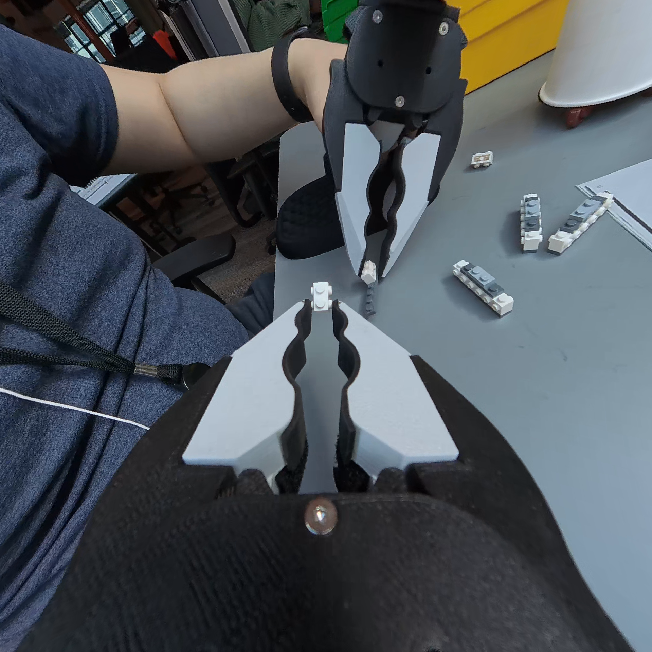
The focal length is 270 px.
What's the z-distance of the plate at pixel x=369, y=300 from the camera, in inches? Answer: About 8.7 in.
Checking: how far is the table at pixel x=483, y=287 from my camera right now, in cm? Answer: 17.6 cm or so.
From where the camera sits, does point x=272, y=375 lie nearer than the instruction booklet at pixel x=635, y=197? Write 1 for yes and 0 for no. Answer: 1
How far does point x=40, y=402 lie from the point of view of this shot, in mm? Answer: 164 mm from the camera.
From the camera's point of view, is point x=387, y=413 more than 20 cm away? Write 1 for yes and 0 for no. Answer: 0
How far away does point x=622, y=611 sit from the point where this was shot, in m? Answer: It's about 0.101 m away.
